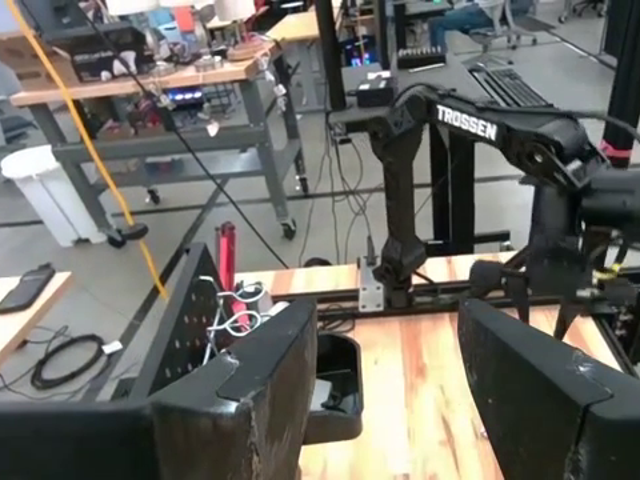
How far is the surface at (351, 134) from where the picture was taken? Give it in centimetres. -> About 135.5 centimetres.
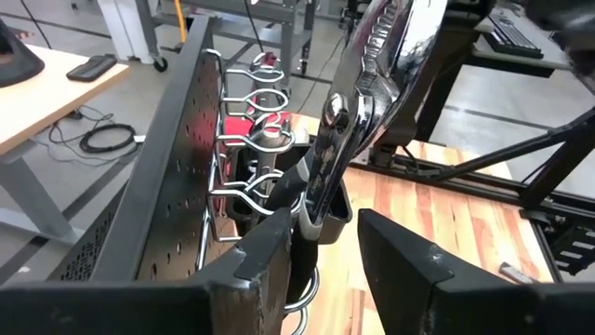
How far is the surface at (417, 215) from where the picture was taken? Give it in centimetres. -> About 69.5 centimetres.
